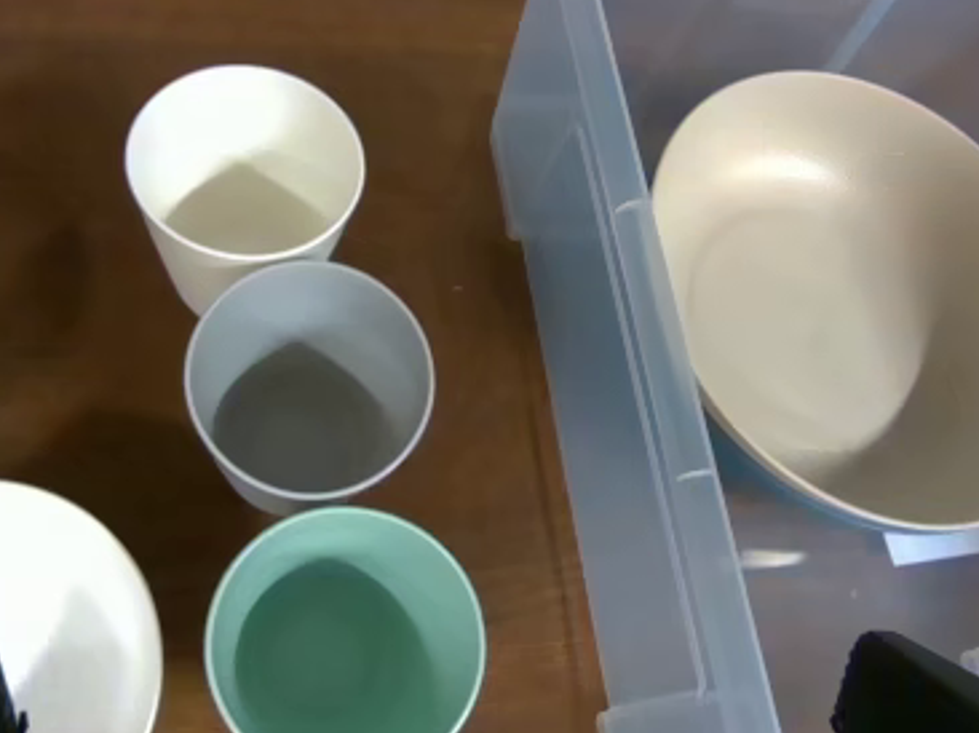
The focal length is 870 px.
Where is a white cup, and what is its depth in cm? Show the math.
Position in the image: (247, 169)
Edge pixels: (145, 214), (352, 126)
Size in pixels = √((352 − 145)² + (214 − 126)²) = 225 px
True size ≈ 8.5 cm
Depth = focal length × true size ÷ size in pixels = 870 × 8.5 ÷ 225 = 32.9 cm
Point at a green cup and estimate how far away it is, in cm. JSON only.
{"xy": [346, 638], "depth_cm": 31.7}
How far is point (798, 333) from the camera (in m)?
0.400
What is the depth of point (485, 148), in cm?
41.5
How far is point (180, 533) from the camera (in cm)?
32.4
